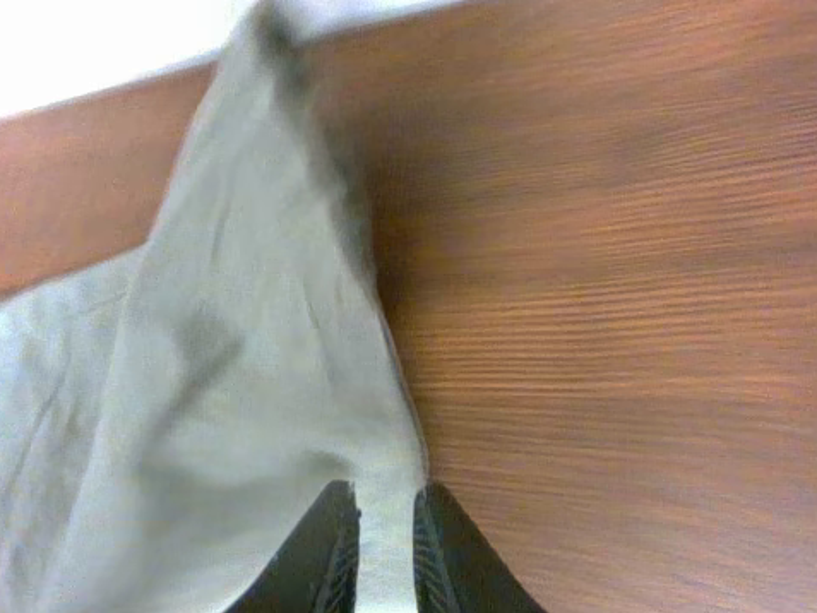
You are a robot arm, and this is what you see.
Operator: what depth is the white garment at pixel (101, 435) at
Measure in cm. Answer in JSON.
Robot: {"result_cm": 24.9}
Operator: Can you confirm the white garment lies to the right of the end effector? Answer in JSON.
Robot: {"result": false}
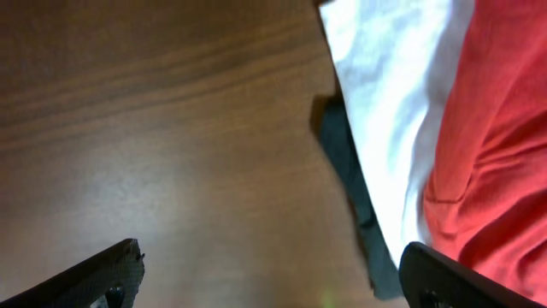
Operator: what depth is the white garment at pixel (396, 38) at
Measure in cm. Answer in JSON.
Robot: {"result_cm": 14.3}
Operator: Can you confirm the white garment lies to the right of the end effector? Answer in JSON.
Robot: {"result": true}
